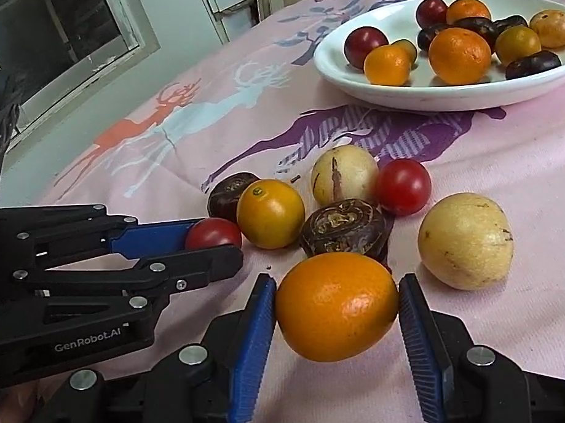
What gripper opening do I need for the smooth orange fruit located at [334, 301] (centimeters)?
roughly 4 centimetres
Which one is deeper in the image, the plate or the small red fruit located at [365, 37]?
the small red fruit
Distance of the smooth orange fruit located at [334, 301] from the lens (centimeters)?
roughly 11 centimetres
